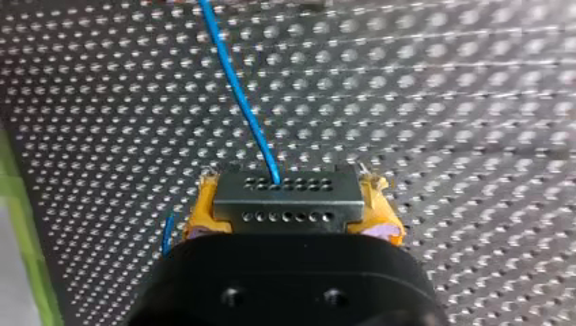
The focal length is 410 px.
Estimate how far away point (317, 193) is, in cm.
11.9
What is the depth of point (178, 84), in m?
0.360
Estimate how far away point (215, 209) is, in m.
0.118
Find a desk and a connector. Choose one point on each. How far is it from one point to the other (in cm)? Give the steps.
Desk: at (442, 102), depth ~ 29.1 cm
Connector: at (285, 188), depth ~ 12.2 cm
Difference across the image ~ 12.3 cm
Depth difference = 29.1 - 12.2 = 16.9 cm
Total distance = sqrt(difference across the image**2 + depth difference**2) = sqrt(12.3**2 + 16.9**2) = 20.9 cm
